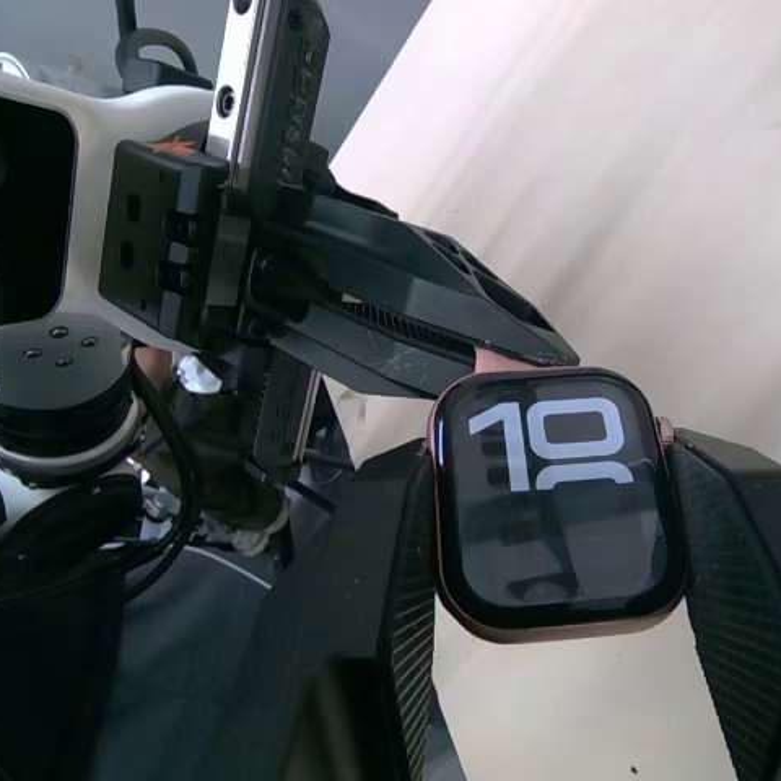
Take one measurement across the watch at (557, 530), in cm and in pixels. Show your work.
True size: about 3.8 cm
Edge pixels: (542, 370), (568, 636)
Size in the image = sqrt((568 - 542)^2 + (636 - 370)^2) = 267 px
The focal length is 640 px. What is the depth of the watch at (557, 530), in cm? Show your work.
Distance from the camera = focal length * true size / size in the image = 640 * 3.8 / 267 = 9.1 cm
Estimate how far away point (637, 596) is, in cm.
8.3
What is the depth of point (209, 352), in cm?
13.9
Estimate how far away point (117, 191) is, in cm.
13.0
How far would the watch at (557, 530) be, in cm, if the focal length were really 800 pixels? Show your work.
Distance from the camera = focal length * true size / size in the image = 800 * 3.8 / 267 = 11.4 cm
